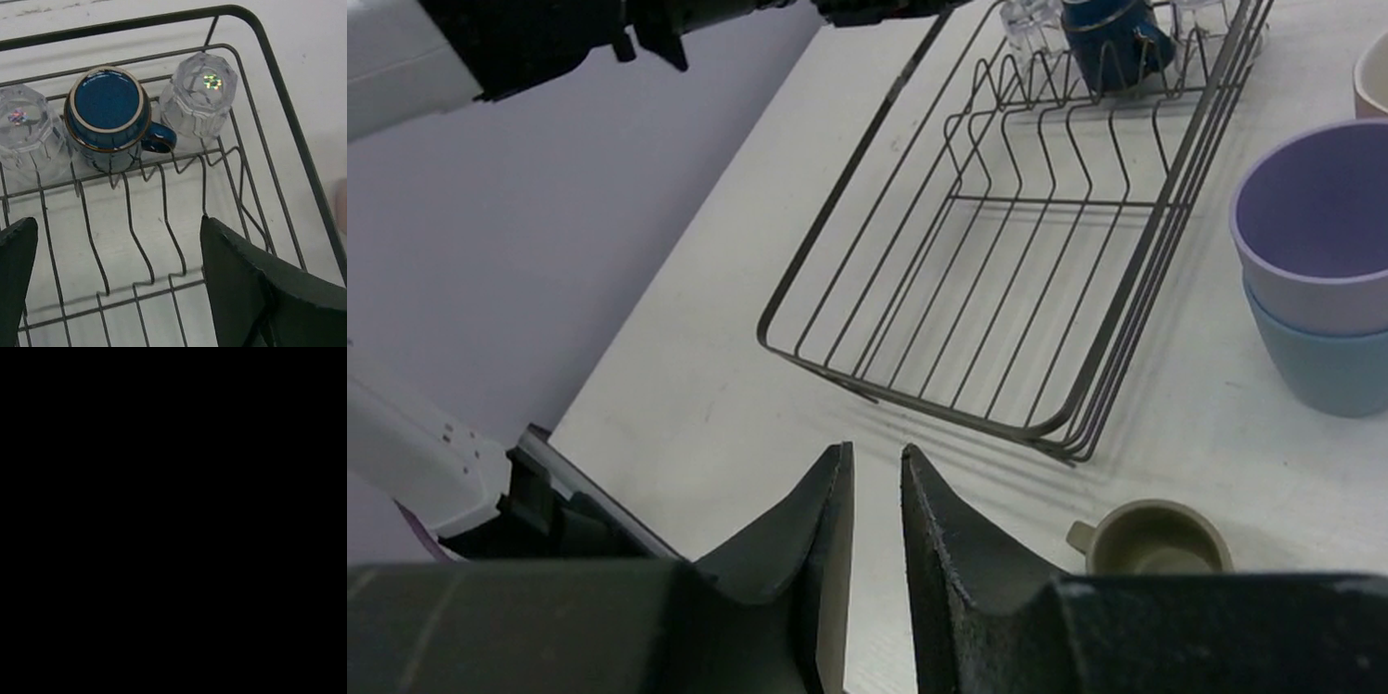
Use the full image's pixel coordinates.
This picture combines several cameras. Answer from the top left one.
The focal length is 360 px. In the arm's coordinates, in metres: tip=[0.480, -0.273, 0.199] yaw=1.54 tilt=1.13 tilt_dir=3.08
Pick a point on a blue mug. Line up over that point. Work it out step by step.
Blue mug: at (105, 109)
Going straight down, the gripper lands at: (112, 270)
Offset right in the image: about -0.007 m
Offset up in the image: about 0.101 m
Image right, in the arm's axes = (cos(yaw), sin(yaw)) = (cos(1.54), sin(1.54)) = (0.031, 1.000)
Image up, in the arm's axes = (-sin(yaw), cos(yaw)) = (-1.000, 0.031)
Move = offset right * image right + offset up * image up = -0.007 * (0.031, 1.000) + 0.101 * (-1.000, 0.031) = (-0.101, -0.004) m
Target = tip + move = (0.480, -0.273) + (-0.101, -0.004) = (0.379, -0.277) m
Length of the move = sqrt((-0.101)^2 + (-0.004)^2) = 0.101 m
Lined up before moving (within 0.02 m)? 0.101 >= 0.02, so no
